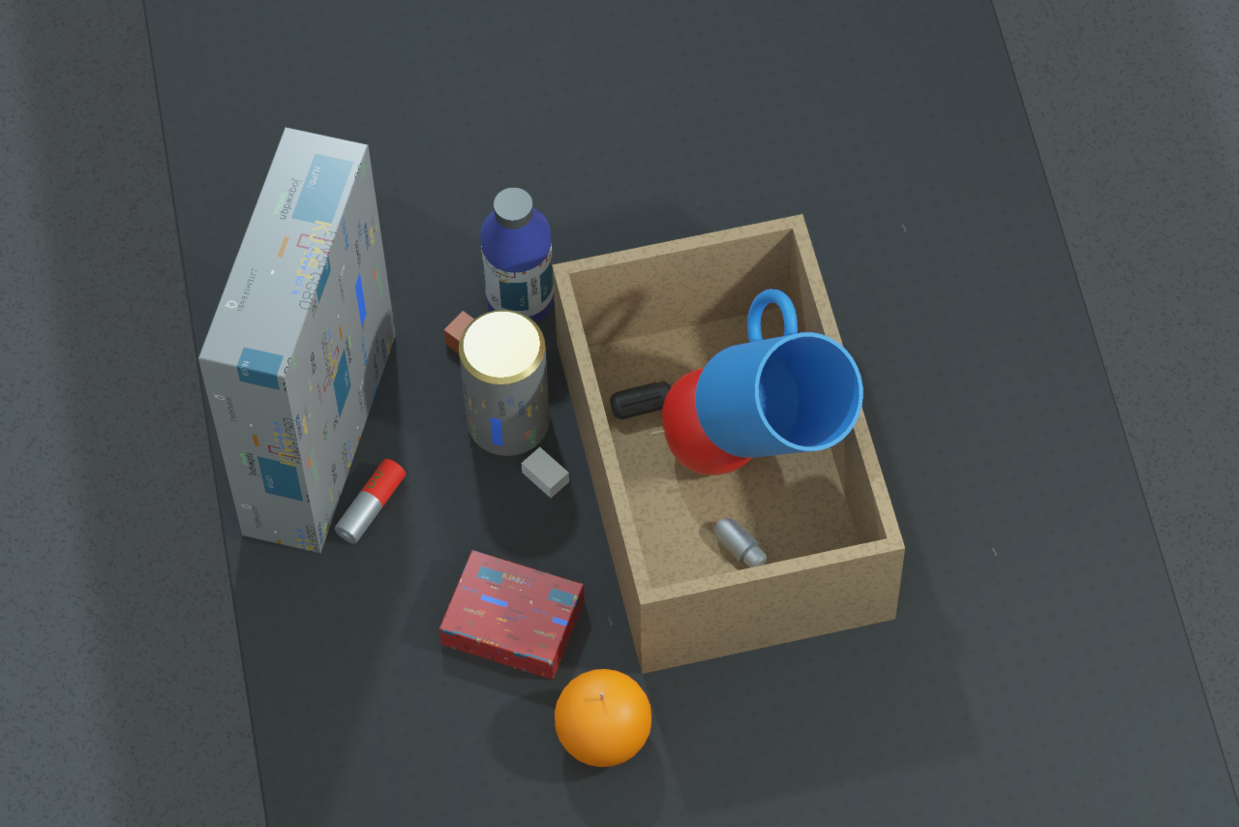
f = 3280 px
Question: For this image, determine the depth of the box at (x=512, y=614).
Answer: 2.49 meters

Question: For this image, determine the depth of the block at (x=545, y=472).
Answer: 2.57 meters

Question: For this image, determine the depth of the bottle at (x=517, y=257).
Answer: 2.56 meters

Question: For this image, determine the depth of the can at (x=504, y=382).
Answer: 2.49 meters

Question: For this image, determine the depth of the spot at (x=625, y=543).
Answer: 2.42 meters

